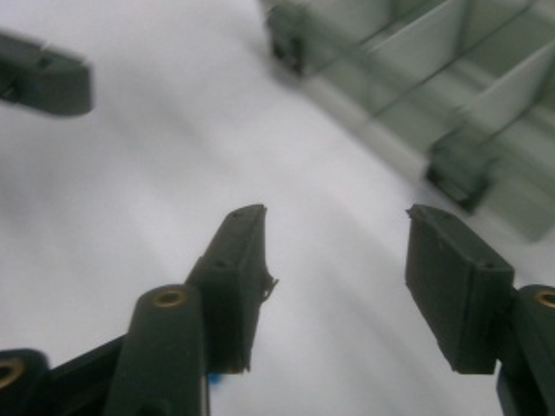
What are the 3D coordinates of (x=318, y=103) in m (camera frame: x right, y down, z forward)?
(0.023, -0.057, 0.205)

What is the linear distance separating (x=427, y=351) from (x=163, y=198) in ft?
0.453

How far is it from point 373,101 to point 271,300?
0.103 meters

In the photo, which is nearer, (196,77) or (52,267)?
(52,267)

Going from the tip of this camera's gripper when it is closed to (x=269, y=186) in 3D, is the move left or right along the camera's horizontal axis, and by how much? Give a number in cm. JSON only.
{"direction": "left", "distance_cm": 2.0}

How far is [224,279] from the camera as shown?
2.72 inches

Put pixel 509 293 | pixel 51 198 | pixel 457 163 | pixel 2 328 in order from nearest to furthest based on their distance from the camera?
pixel 509 293, pixel 457 163, pixel 2 328, pixel 51 198

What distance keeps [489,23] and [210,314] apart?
188 millimetres

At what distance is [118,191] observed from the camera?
0.200 meters

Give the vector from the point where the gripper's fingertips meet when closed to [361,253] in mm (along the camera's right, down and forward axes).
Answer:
(19, 13, 47)

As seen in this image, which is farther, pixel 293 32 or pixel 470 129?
pixel 293 32

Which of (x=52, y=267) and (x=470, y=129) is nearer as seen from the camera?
(x=470, y=129)

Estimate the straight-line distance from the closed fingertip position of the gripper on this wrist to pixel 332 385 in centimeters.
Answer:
6.4

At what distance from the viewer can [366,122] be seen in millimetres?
191

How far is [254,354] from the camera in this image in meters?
0.148

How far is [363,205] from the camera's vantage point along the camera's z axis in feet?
0.556

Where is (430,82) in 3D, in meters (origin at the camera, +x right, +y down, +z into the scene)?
(0.082, -0.067, 0.195)

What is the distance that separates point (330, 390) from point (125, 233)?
0.388 ft

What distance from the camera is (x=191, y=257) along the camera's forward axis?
6.83 inches

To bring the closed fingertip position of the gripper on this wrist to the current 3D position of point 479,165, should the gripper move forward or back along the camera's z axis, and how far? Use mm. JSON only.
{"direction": "forward", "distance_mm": 19}

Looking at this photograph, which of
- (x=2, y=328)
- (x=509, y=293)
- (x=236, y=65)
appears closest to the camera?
(x=509, y=293)

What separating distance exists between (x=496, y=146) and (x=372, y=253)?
0.063 m

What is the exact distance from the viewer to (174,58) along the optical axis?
24.6 centimetres

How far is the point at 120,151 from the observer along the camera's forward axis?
8.40 inches

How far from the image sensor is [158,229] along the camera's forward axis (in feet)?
0.604

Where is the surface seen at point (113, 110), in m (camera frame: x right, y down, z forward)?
(-0.097, -0.059, 0.231)
